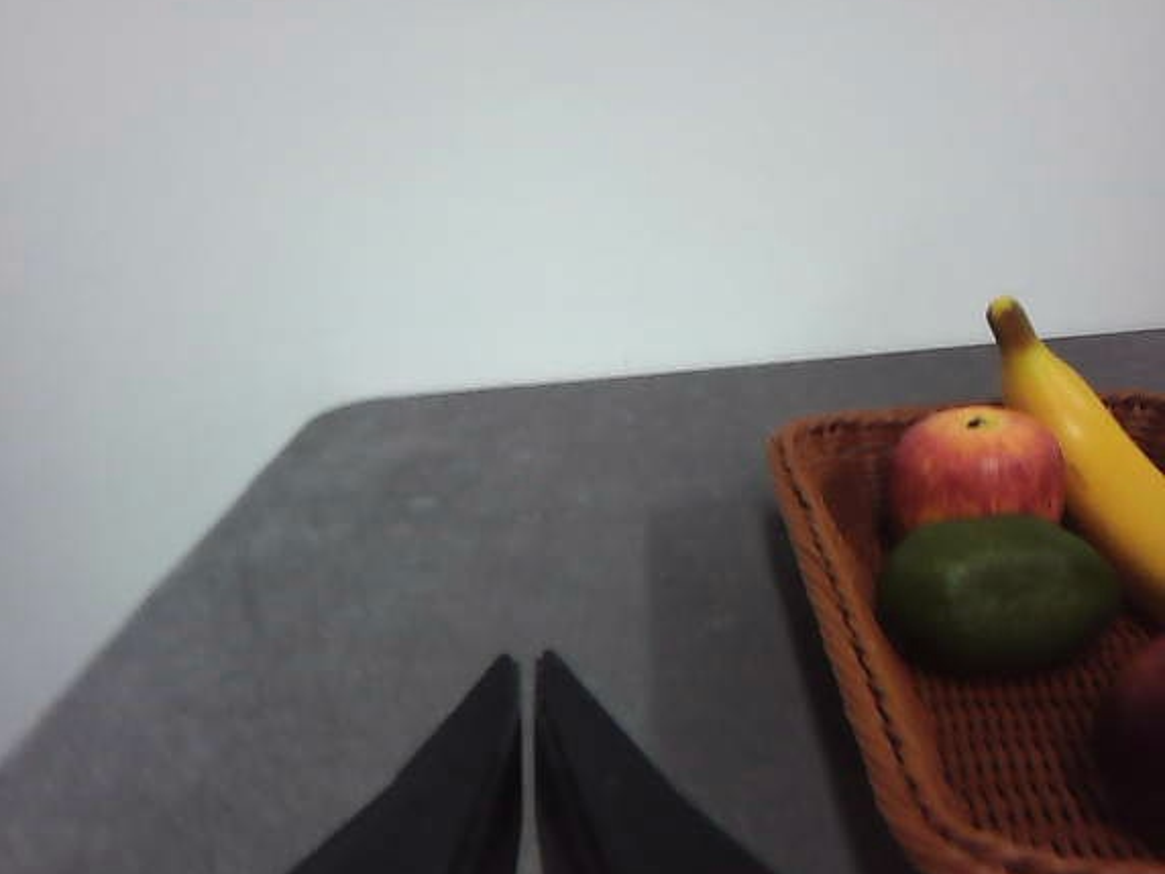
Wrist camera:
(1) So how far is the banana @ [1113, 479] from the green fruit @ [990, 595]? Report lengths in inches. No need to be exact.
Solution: 4
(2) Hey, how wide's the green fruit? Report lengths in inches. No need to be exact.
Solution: 2
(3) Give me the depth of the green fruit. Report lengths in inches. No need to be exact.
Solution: 13
